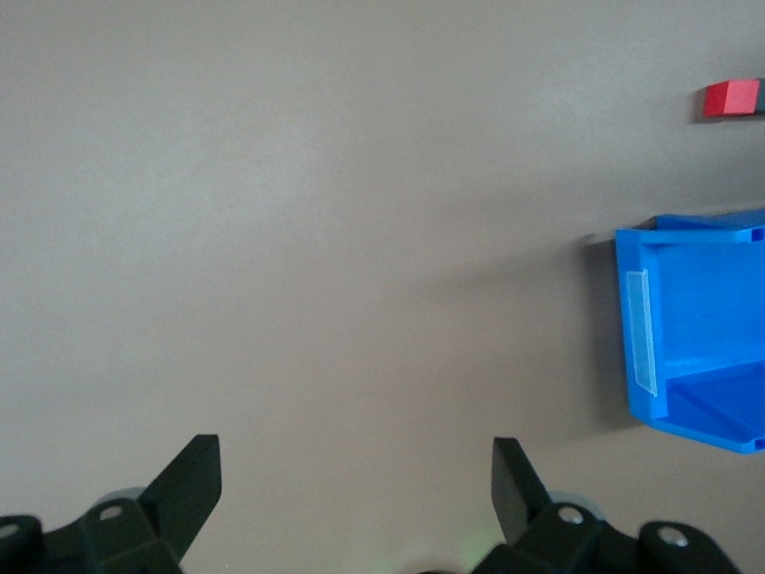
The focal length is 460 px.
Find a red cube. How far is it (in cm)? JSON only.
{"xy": [734, 96], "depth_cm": 52.5}
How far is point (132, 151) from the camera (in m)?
0.546
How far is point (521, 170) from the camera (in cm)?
55.6
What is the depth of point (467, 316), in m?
0.592
